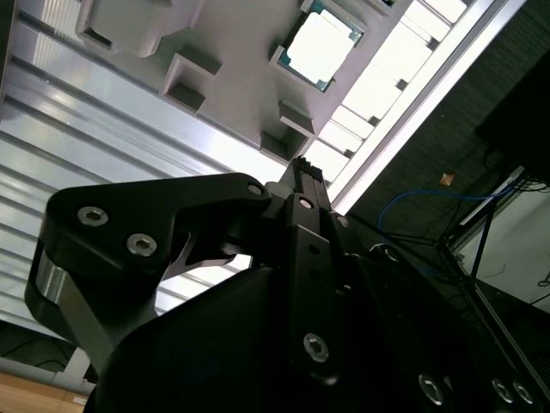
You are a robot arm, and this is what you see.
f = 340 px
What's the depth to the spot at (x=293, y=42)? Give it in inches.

Approx. 10.6 inches.

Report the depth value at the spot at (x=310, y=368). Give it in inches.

Approx. 2.4 inches.

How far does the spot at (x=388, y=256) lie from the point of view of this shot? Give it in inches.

Approx. 4.6 inches.

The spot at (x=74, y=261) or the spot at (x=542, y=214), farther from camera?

The spot at (x=542, y=214).

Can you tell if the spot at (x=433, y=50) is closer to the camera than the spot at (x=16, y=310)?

Yes.

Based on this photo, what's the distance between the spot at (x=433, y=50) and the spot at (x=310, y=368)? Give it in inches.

Approx. 12.1 inches.

